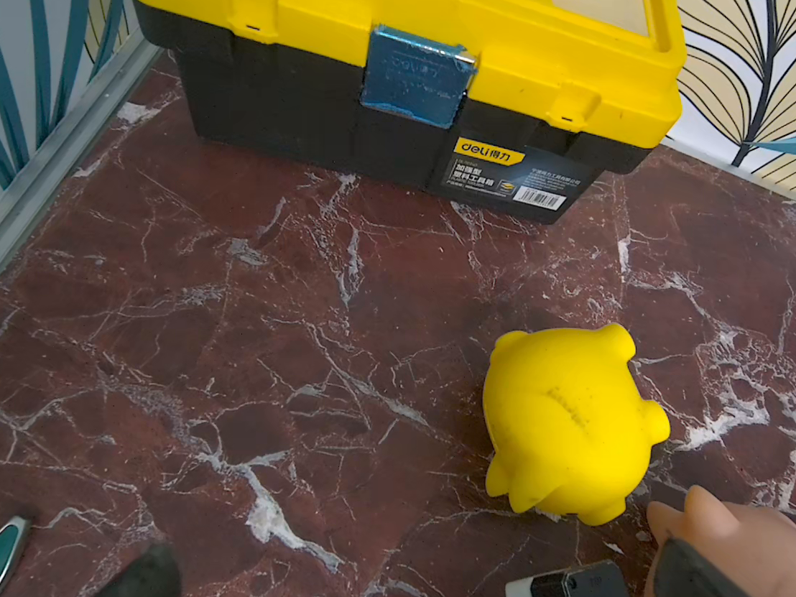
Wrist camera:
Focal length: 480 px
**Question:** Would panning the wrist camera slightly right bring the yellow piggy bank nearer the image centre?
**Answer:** Yes.

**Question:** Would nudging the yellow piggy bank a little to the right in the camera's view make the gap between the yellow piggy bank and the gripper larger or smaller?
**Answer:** Larger.

